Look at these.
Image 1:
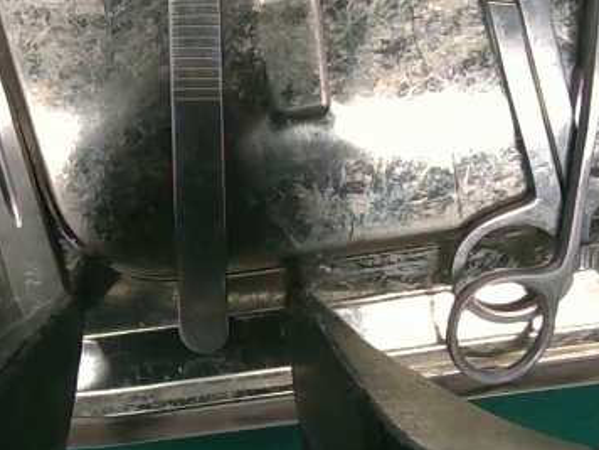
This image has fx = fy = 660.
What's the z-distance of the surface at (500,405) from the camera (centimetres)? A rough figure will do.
Approx. 17 centimetres
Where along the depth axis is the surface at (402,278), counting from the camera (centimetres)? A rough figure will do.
Approx. 15 centimetres
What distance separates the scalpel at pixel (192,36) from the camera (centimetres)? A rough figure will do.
Approx. 12 centimetres
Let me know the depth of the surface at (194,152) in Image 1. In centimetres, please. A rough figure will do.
Approx. 13 centimetres
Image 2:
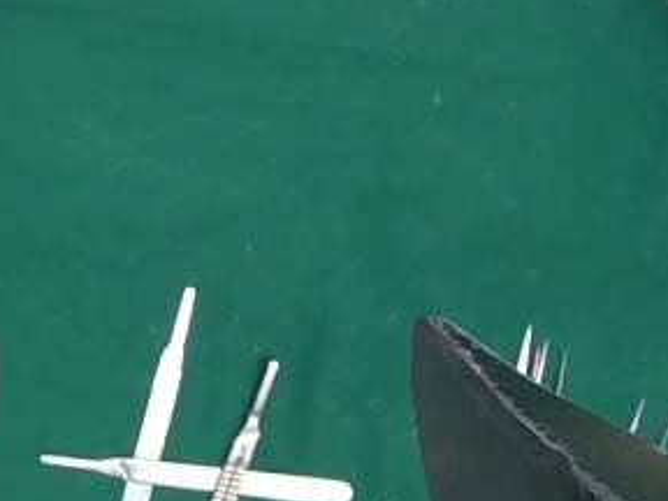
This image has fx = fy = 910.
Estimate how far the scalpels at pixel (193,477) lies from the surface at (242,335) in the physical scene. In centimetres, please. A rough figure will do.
Approx. 6 centimetres
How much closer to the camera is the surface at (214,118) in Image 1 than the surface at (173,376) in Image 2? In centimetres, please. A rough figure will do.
22 centimetres
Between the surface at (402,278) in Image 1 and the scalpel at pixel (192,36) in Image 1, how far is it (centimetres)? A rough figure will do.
Approx. 7 centimetres
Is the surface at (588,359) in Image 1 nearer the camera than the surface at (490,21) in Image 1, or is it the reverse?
The surface at (490,21) in Image 1
